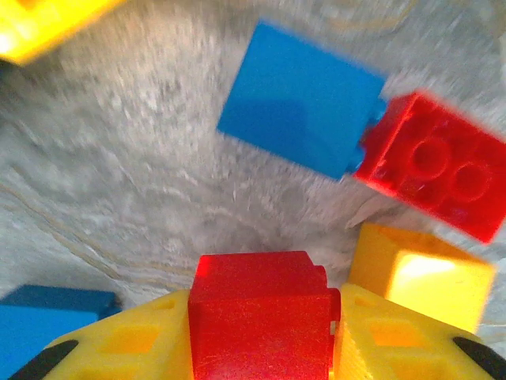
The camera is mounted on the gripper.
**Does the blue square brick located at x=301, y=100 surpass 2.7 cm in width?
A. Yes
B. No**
A

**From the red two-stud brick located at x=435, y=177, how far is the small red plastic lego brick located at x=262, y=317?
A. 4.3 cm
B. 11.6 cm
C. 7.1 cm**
C

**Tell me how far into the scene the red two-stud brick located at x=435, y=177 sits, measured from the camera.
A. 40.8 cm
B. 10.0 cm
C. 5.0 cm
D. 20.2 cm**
B

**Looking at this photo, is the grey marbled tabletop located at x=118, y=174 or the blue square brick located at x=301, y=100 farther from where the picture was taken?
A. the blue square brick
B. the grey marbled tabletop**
B

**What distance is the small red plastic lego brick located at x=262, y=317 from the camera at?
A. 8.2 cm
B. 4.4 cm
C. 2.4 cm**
A

